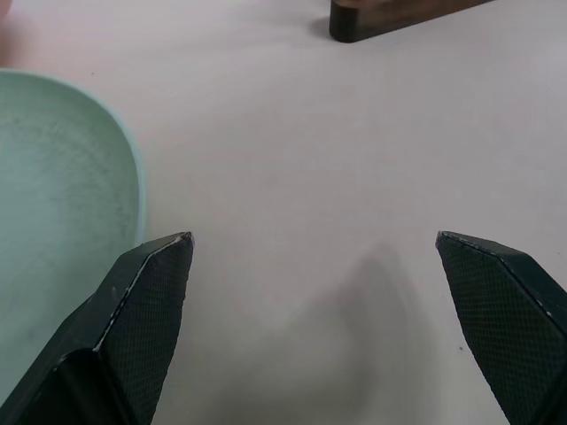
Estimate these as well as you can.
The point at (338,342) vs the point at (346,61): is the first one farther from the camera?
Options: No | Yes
No
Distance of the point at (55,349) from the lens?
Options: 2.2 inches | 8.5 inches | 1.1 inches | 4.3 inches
2.2 inches
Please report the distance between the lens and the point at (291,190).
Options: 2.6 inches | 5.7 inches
5.7 inches
